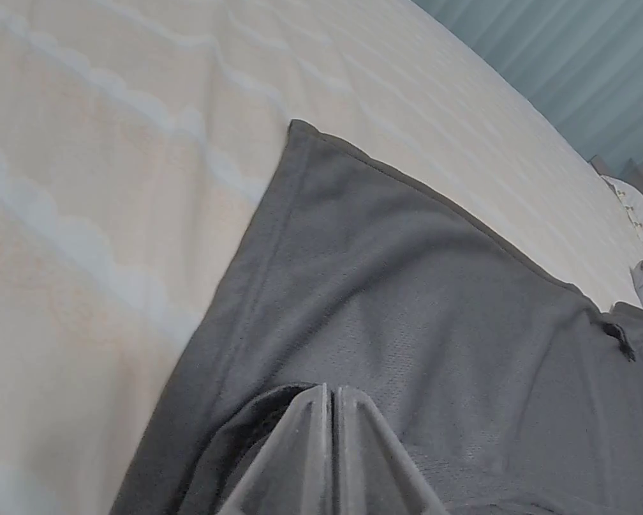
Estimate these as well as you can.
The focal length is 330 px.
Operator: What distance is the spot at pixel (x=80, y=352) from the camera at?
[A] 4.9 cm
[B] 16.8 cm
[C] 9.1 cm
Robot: [C]
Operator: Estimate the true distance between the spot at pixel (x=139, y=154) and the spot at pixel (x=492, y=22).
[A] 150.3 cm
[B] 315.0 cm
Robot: [A]
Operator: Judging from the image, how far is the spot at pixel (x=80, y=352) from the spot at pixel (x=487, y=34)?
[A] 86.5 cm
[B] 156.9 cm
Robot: [B]
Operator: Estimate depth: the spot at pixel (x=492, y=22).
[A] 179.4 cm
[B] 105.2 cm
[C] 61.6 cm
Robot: [B]
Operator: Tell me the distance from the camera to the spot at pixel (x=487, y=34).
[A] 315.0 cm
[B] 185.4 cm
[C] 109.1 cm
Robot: [C]
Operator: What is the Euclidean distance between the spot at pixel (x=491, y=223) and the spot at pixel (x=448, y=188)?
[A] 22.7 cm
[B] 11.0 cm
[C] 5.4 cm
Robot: [C]
